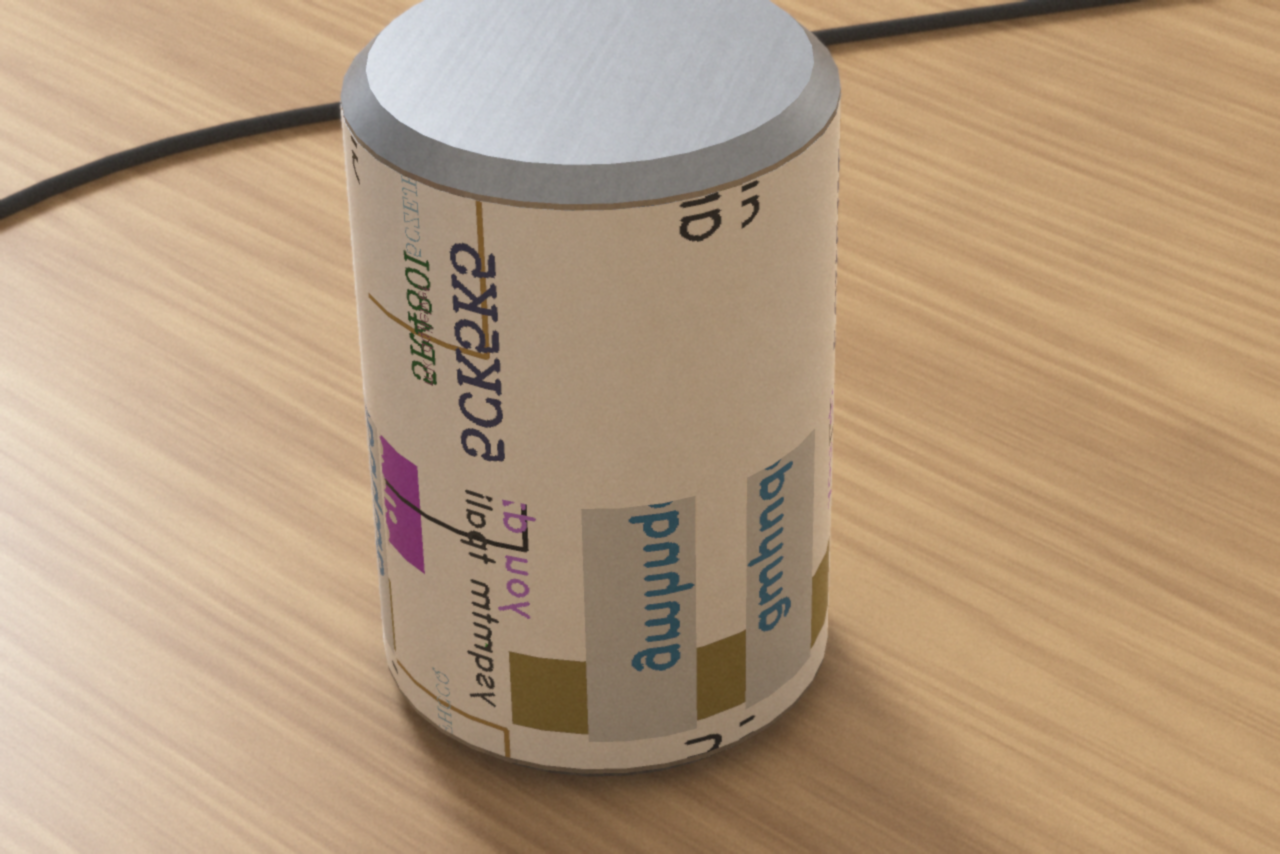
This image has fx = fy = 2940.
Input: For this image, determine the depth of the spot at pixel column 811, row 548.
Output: It's 46.2 cm away.
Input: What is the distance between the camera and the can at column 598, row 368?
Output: Looks like 42.0 cm.
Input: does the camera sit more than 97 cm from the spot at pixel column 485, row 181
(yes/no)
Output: no
